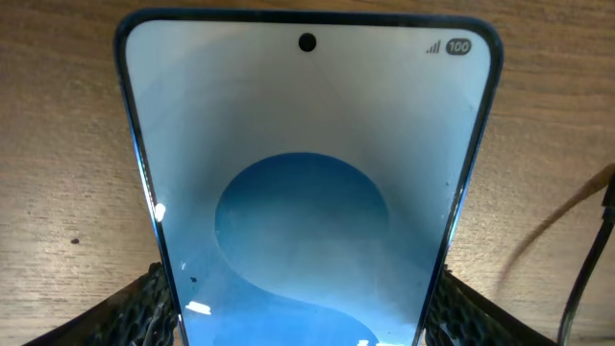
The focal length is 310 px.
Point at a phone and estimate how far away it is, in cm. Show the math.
Pixel: (308, 111)
Edges: (142, 175), (466, 184)
Size in pixels = √((466 − 142)² + (184 − 175)²) = 324 px
True size ≈ 7.5 cm
Depth = focal length × true size ÷ size in pixels = 310 × 7.5 ÷ 324 = 7.2 cm
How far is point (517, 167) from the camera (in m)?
0.165
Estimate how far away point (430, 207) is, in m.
0.074
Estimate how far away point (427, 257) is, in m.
0.081
